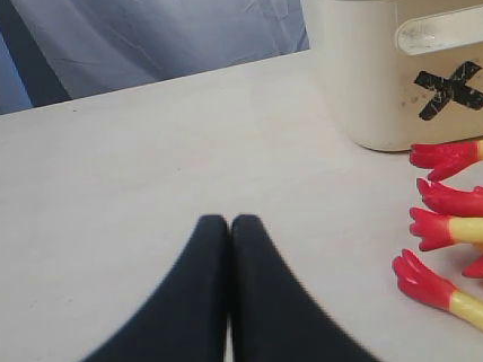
The estimated width of the red feet at (419, 282) is 2.0 cm.
From where the picture was taken, the red feet at (419, 282) is about 32.1 cm away.
